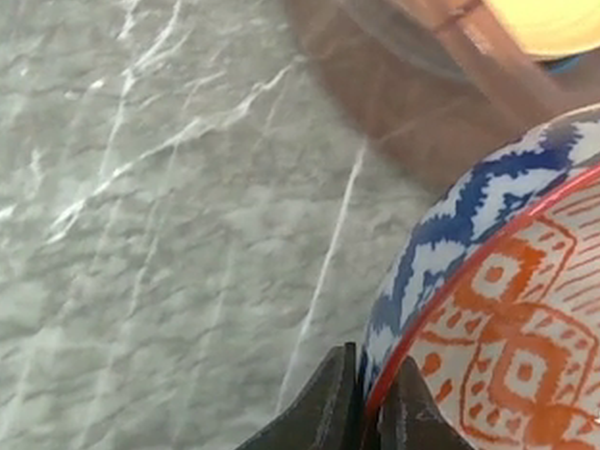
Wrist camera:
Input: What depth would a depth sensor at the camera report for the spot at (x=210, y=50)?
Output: 13.7 in.
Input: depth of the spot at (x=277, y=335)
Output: 13.4 in.
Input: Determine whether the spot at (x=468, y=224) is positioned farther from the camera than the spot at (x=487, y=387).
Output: No.
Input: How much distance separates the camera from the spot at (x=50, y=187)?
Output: 12.6 in.
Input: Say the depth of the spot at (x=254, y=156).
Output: 13.7 in.
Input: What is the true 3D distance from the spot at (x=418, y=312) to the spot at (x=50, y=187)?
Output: 9.5 in.
